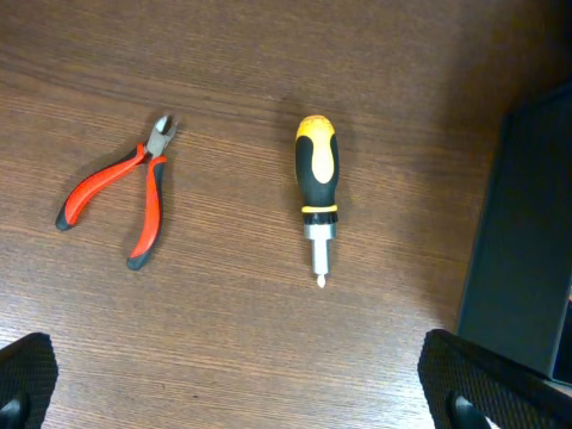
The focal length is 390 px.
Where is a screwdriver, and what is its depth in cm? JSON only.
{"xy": [317, 166], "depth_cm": 25.8}
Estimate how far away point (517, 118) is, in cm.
28.4
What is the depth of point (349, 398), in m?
0.284
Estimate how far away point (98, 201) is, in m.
0.280
